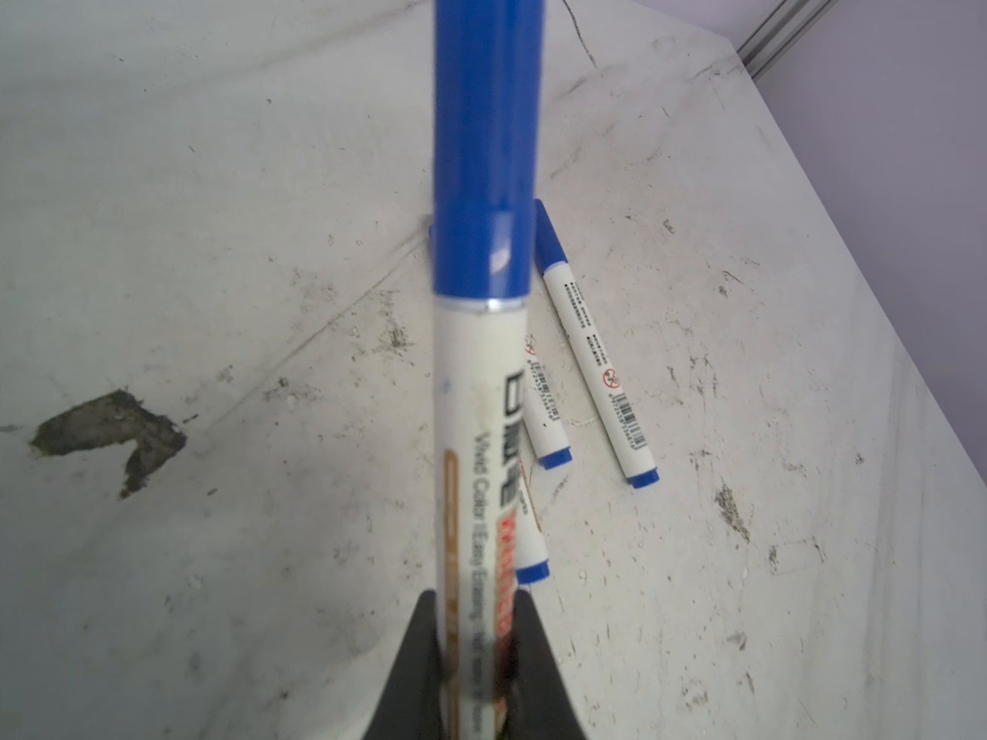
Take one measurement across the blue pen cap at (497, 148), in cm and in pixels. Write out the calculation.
True span ≈ 1.2 cm
Edge pixels: (435, 147), (535, 150)
Span in pixels = √((535 − 435)² + (150 − 147)²) = 100 px
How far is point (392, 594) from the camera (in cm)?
13.6
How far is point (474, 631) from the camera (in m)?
0.06
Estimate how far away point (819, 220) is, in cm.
41.4
